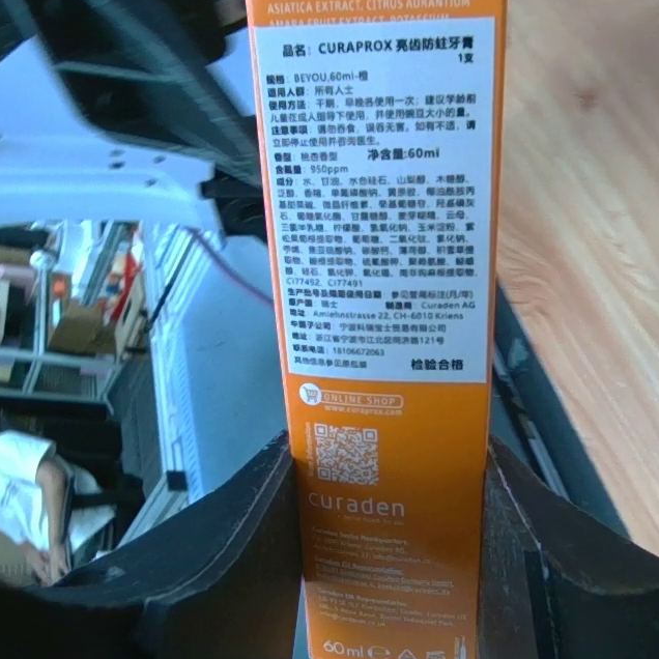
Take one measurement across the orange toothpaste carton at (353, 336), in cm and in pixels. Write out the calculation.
True size: about 3.5 cm
Opposite edges: (279, 336), (490, 336)
Size in pixels = 490 - 279 = 211 px
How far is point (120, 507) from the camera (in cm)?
236.6
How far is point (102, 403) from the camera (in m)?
3.907
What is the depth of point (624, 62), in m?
0.387
